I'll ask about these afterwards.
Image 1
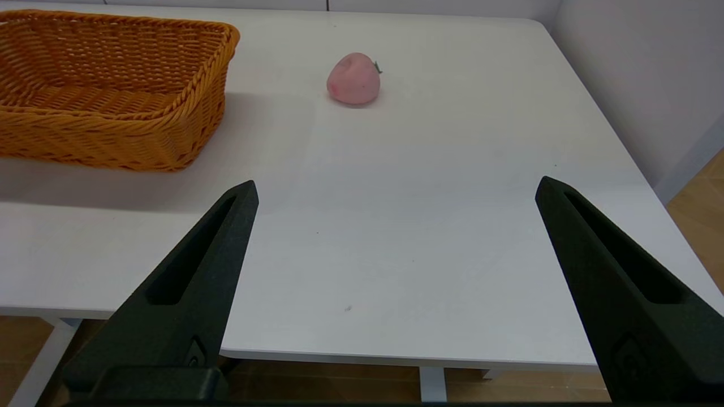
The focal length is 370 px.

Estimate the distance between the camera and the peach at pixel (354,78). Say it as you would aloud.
Three hundred ninety-four millimetres
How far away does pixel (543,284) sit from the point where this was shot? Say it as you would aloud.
Two hundred seventy-one millimetres
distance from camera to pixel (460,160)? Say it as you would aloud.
Three hundred fifty-eight millimetres
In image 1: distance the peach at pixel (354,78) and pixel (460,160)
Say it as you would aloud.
One hundred forty-five millimetres
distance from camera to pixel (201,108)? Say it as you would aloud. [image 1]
Three hundred thirty millimetres
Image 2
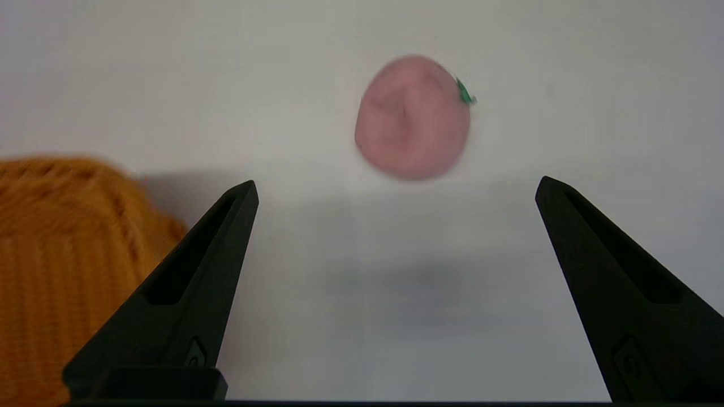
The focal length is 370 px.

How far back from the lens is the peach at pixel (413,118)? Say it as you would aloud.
Two hundred forty-seven millimetres
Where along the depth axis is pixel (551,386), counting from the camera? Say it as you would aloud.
Two hundred seventy-four millimetres
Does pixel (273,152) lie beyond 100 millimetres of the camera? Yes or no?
Yes
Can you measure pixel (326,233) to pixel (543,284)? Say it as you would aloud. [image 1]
One hundred seventy-two millimetres
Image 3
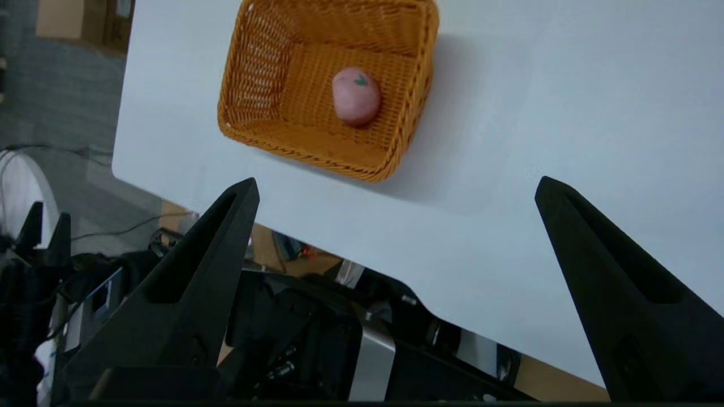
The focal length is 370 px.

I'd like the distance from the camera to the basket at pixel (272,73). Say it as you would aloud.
Four hundred sixty-eight millimetres
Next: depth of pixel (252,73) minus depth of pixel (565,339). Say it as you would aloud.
Eighty-one millimetres
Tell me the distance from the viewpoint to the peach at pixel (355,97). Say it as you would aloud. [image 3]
Three hundred ninety-nine millimetres
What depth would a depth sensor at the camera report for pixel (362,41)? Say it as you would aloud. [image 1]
Five hundred seventeen millimetres
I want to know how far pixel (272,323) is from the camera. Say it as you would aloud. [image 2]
Two hundred fifty-nine millimetres
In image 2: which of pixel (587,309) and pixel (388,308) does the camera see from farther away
Pixel (388,308)
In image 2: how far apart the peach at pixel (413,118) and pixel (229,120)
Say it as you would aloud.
One hundred twenty-five millimetres
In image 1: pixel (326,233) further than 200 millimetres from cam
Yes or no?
Yes
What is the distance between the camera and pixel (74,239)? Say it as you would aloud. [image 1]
Two hundred seventy-eight millimetres
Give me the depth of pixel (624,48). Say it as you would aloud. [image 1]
Four hundred eighteen millimetres
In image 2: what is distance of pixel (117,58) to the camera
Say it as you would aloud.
Two hundred thirty-seven millimetres
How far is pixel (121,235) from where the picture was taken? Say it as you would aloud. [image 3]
One thousand six hundred forty-five millimetres
